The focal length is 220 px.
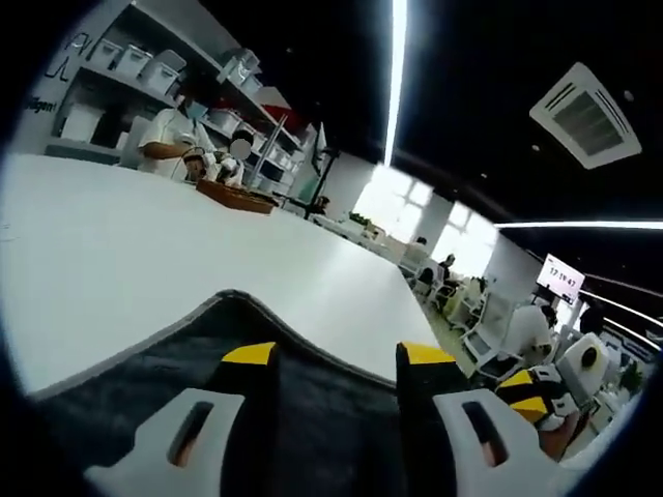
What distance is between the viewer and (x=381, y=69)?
206.6cm

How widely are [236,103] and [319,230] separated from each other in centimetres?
244.5

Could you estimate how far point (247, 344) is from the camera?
0.181 metres

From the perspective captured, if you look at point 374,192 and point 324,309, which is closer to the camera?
point 324,309

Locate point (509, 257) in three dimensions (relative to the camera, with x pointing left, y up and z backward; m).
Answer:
(-5.258, -0.278, -5.084)

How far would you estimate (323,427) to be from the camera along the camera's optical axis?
4.91 inches

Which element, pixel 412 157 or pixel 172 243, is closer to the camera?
pixel 172 243

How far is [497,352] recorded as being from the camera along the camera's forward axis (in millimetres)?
1058

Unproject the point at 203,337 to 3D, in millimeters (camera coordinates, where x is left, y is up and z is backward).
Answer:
(115, -78, -156)

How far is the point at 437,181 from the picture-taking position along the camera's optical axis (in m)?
4.879

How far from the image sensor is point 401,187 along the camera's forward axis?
548.0 centimetres

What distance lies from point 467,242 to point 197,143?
622.6 centimetres

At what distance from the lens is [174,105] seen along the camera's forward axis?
3.991 ft

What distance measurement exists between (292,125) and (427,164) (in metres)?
3.069

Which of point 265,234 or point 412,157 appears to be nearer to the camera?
point 265,234

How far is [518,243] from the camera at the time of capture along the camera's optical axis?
5.010 meters

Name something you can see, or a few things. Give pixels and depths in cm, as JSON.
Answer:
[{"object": "towel", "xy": [332, 414], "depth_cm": 14.1}, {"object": "table", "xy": [155, 280], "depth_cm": 18.7}]

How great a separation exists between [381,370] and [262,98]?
162.97 inches
